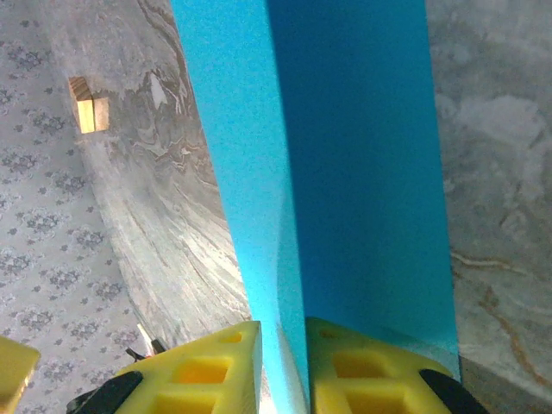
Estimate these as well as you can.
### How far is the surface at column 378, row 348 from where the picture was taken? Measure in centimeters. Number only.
7.2

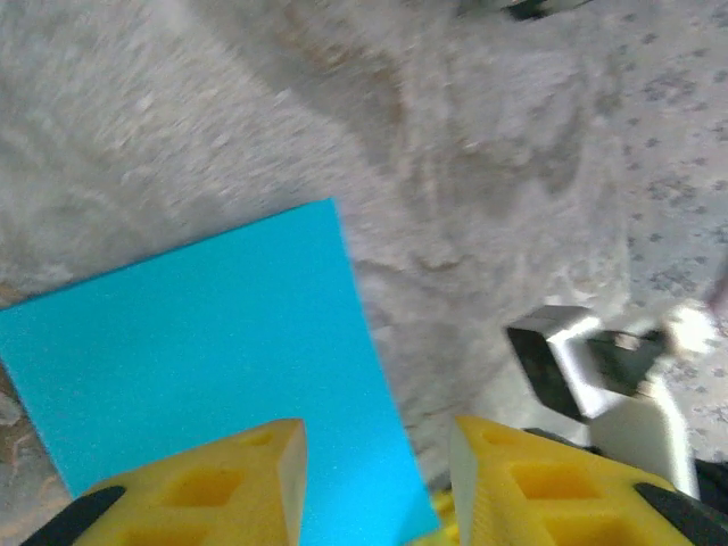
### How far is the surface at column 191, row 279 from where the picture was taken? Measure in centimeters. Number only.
12.3

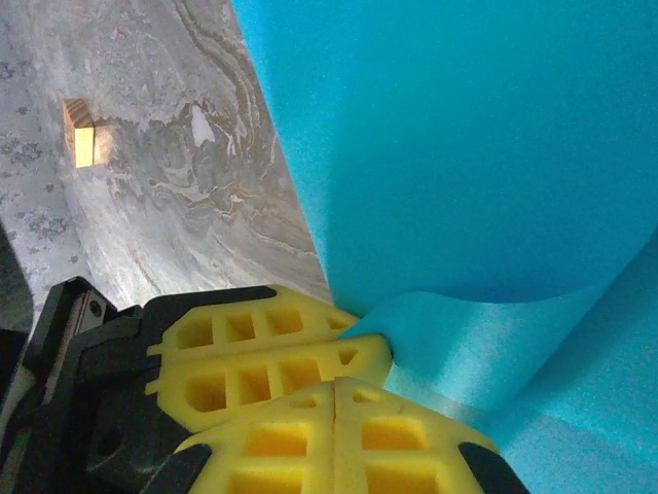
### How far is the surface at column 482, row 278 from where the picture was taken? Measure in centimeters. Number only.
9.3

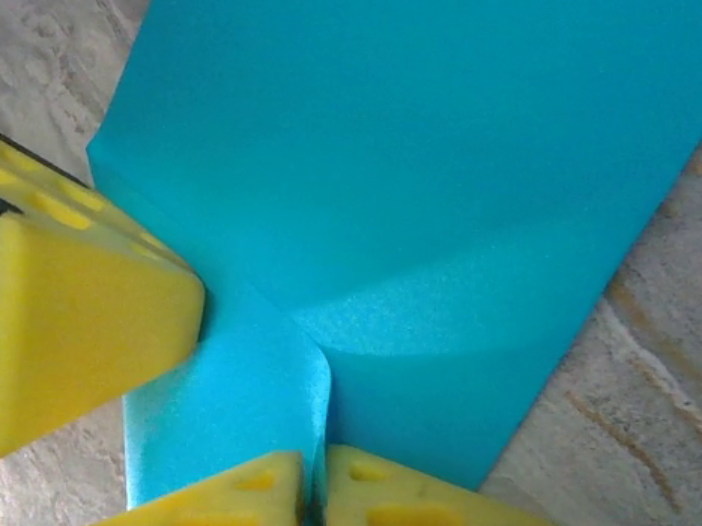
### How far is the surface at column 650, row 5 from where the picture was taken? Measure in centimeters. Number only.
7.6

